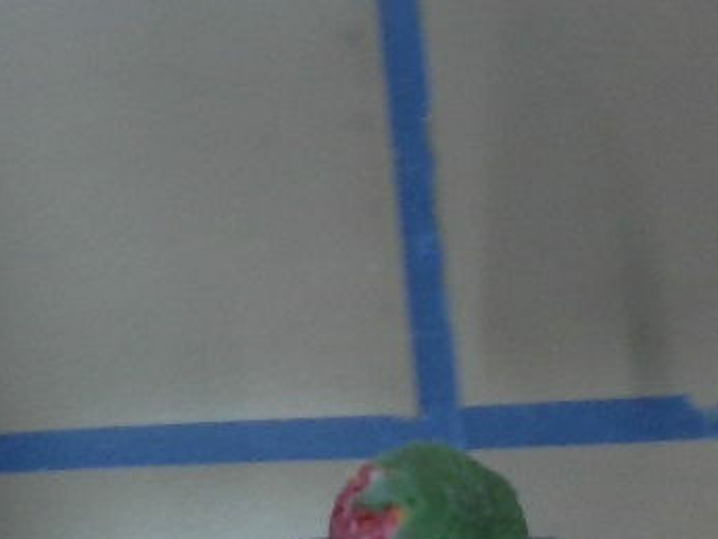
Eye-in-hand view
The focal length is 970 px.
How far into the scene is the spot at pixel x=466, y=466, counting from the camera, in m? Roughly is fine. 0.15m
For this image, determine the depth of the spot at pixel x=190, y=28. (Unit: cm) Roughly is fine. 23cm
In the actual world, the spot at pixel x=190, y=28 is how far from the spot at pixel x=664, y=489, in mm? 148mm
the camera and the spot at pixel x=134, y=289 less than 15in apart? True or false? true
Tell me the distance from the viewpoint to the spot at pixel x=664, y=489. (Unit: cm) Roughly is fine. 21cm
